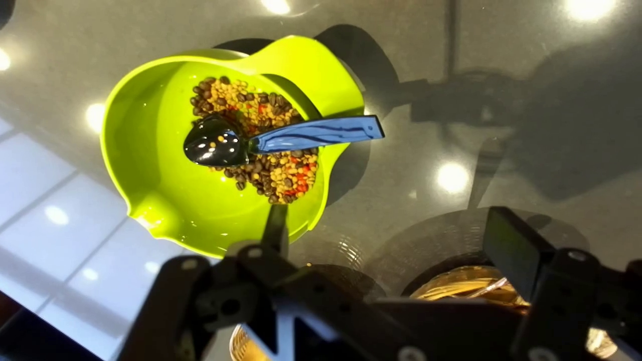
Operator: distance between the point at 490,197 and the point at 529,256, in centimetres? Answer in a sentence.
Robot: I'd say 25.2 centimetres.
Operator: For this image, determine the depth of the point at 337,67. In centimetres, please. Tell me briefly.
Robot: Close to 24.1 centimetres.
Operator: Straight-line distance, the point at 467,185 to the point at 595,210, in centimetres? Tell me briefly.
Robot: Somewhere around 12.1 centimetres.
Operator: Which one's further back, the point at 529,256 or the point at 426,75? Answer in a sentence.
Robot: The point at 426,75 is further.
